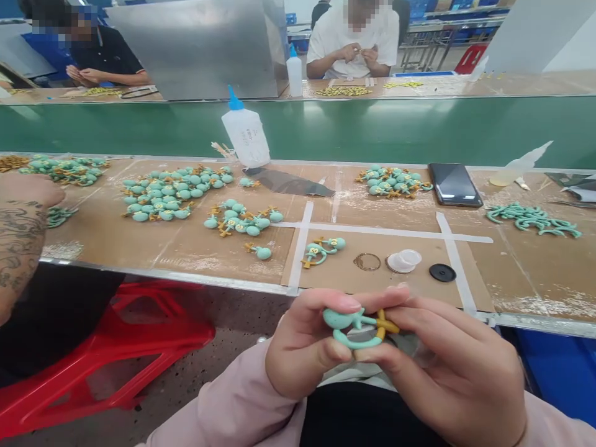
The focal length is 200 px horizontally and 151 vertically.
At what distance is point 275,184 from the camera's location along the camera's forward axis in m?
0.46

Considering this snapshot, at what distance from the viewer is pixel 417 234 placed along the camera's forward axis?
0.33 metres

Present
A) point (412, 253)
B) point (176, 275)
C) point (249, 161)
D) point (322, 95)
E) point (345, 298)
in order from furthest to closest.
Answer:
point (322, 95) → point (249, 161) → point (176, 275) → point (412, 253) → point (345, 298)

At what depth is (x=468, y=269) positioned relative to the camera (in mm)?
296

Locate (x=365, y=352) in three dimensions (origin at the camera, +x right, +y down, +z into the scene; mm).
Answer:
(42, 105, 120)

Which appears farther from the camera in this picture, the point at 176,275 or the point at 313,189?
the point at 313,189

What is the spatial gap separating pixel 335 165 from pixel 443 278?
1.314 feet

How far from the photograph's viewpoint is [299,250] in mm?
340

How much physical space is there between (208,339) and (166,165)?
94.1cm

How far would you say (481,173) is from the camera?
0.43m

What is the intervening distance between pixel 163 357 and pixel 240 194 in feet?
2.68

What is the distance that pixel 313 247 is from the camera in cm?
31.5

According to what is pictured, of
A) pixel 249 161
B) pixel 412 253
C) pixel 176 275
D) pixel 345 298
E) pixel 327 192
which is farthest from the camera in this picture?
pixel 249 161

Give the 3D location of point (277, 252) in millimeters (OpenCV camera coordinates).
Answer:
(-36, 67, 345)

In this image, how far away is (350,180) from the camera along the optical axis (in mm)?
461

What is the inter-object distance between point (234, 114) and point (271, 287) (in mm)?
453

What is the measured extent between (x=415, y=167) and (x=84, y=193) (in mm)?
834

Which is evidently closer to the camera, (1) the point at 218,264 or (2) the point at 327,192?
(1) the point at 218,264

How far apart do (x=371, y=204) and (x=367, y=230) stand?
0.300 ft

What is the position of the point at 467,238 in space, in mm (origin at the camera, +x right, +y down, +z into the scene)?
(290, 33, 329)

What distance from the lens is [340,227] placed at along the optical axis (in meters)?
0.36

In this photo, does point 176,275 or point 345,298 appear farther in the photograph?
point 176,275

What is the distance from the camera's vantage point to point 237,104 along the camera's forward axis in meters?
0.40
